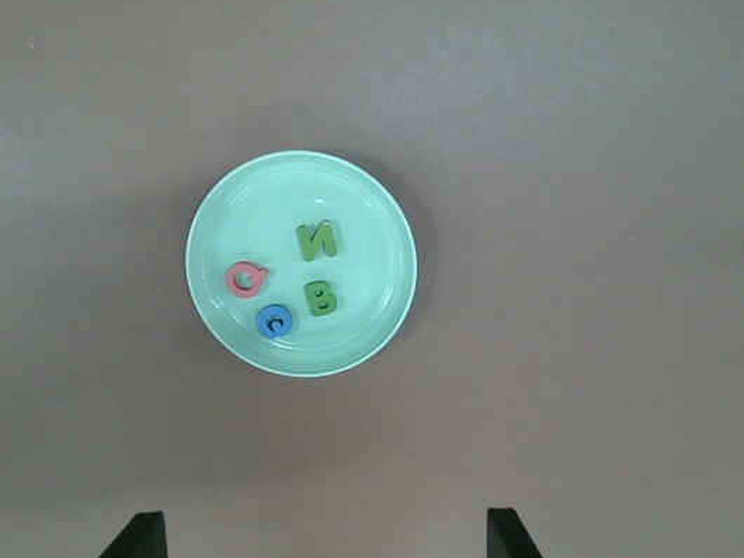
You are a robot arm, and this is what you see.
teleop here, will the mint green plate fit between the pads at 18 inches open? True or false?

True

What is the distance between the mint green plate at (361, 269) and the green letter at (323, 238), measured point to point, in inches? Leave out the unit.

1.7

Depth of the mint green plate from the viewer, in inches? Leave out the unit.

19.1

